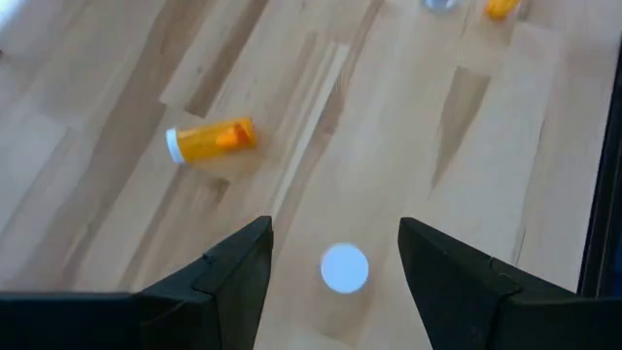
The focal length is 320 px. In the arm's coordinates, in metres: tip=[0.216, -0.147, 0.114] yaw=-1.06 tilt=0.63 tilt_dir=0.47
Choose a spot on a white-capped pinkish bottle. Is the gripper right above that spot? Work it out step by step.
White-capped pinkish bottle: at (345, 269)
Going straight down, the gripper lands at: (322, 251)
Offset right in the image ≈ 0.009 m
Offset up in the image ≈ -0.013 m
Image right, in the arm's axes = (cos(yaw), sin(yaw)) = (cos(-1.06), sin(-1.06)) = (0.489, -0.872)
Image up, in the arm's axes = (-sin(yaw), cos(yaw)) = (0.872, 0.489)
Move = offset right × image right + offset up × image up = 0.009 × (0.489, -0.872) + (-0.013) × (0.872, 0.489) = (-0.007, -0.014) m
Goal = tip + move = (0.216, -0.147) + (-0.007, -0.014) = (0.209, -0.161) m
Length of the move = √((-0.007)² + (-0.014)²) = 0.016 m
Lined up (within 0.02 m)? 0.016 < 0.02, so yes
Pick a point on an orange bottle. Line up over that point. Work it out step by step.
Orange bottle: at (209, 141)
Going straight down, the gripper lands at: (322, 251)
Offset right in the image ≈ -0.087 m
Offset up in the image ≈ 0.081 m
Image right, in the arm's axes = (cos(yaw), sin(yaw)) = (cos(-1.06), sin(-1.06)) = (0.489, -0.872)
Image up, in the arm's axes = (-sin(yaw), cos(yaw)) = (0.872, 0.489)
Move = offset right × image right + offset up × image up = -0.087 × (0.489, -0.872) + 0.081 × (0.872, 0.489) = (0.028, 0.115) m
Goal = tip + move = (0.216, -0.147) + (0.028, 0.115) = (0.244, -0.032) m
Length of the move = √(0.028² + 0.115²) = 0.118 m
Already lined up (within 0.02 m)? 0.118 ≥ 0.02, so no
